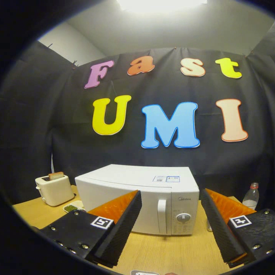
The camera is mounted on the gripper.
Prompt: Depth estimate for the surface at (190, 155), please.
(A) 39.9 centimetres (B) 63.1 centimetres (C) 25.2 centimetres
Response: (B) 63.1 centimetres

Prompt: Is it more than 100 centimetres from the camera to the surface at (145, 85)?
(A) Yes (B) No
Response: (B) No

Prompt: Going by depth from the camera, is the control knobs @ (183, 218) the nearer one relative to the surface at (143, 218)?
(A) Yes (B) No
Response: (A) Yes

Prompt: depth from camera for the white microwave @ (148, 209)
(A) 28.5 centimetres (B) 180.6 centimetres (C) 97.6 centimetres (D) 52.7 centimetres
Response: (A) 28.5 centimetres

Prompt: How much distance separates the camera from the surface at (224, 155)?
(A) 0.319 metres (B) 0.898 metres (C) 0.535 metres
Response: (C) 0.535 metres

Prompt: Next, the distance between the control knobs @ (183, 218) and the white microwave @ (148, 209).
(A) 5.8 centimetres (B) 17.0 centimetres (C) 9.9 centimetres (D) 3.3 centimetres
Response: (C) 9.9 centimetres

